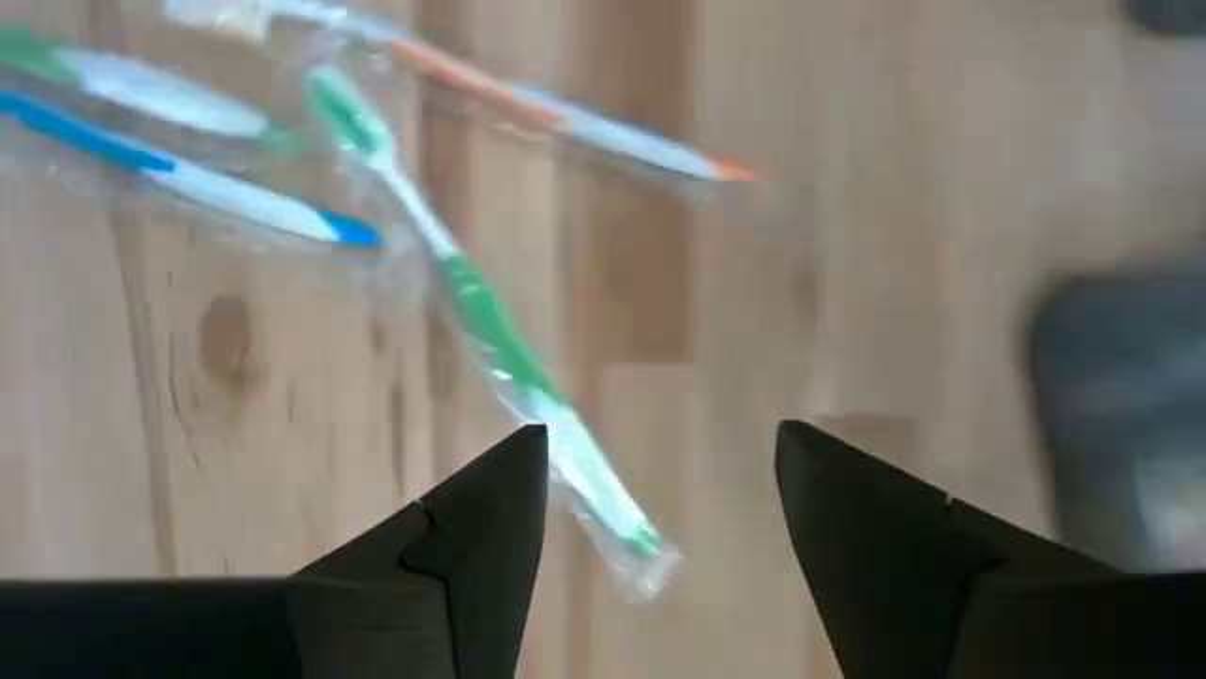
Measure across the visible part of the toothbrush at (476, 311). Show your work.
Real size ≈ 20.5 cm
Endpoints: (314, 70), (659, 583)
Size in the image = √((659 - 314)² + (583 - 70)²) = 618 px
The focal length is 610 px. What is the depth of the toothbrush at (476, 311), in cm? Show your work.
Depth = focal length × real size / size in the image = 610 × 20.5 / 618 = 20.2 cm
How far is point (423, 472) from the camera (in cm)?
20.9
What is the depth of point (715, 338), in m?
0.207
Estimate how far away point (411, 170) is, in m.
0.196
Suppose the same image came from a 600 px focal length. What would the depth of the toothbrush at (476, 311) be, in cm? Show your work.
Depth = focal length × real size / size in the image = 600 × 20.5 / 618 = 19.9 cm
